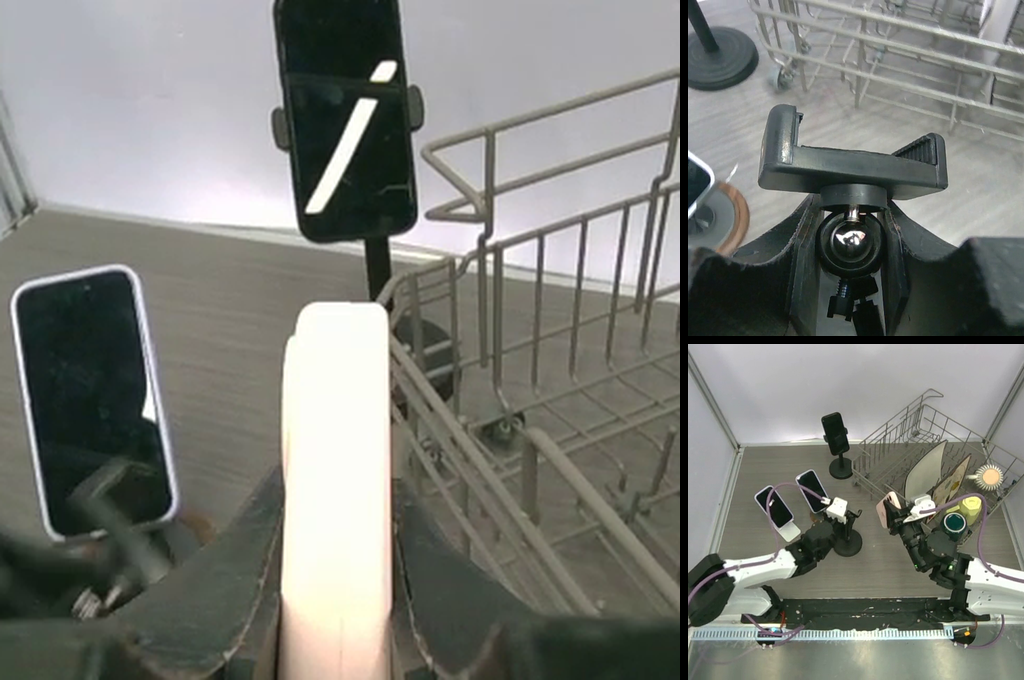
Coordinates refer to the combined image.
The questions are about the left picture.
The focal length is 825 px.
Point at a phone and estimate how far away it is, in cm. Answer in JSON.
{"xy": [347, 126], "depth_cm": 49.2}
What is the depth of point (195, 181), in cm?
83.5
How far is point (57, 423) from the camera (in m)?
0.455
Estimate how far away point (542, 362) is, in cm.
62.8
